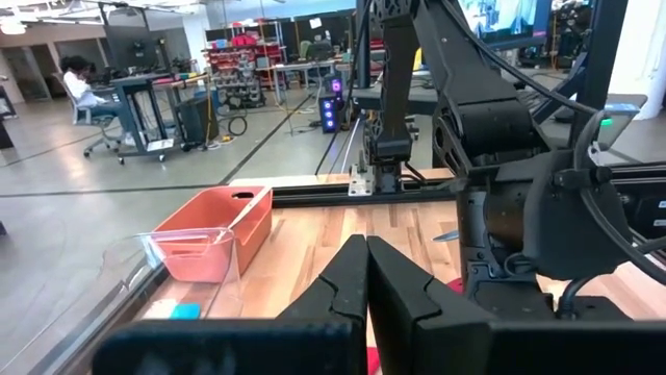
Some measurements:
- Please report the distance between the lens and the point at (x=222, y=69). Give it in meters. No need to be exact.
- The depth is 4.67 meters.
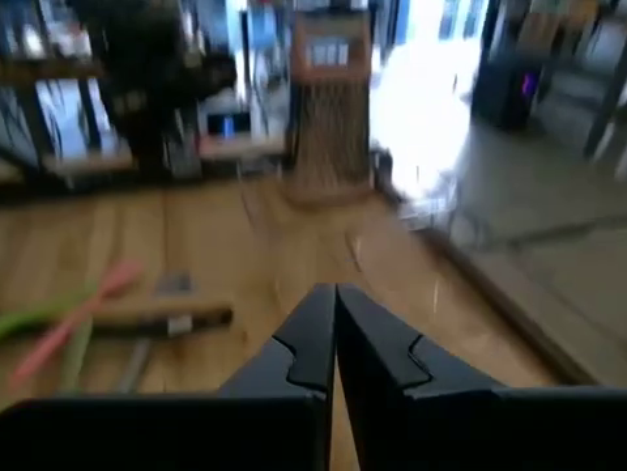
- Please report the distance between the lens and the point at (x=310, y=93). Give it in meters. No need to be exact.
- The depth is 0.58 meters.
